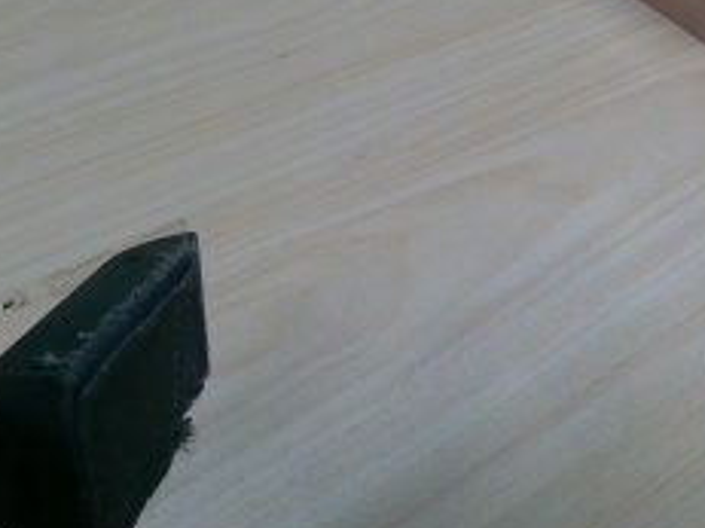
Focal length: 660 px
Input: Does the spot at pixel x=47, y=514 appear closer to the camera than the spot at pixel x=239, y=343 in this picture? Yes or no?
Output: Yes
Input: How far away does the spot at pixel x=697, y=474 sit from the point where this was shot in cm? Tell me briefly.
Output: Roughly 14.0 cm from the viewpoint.
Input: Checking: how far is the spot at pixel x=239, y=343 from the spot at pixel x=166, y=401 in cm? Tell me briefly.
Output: approx 8.1 cm
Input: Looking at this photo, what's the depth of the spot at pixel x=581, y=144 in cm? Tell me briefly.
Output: About 19.9 cm.
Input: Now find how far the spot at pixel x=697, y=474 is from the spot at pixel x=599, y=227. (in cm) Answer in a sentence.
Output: It comes to 6.9 cm.
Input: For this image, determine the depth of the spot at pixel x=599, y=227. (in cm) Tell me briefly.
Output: Around 18.0 cm.
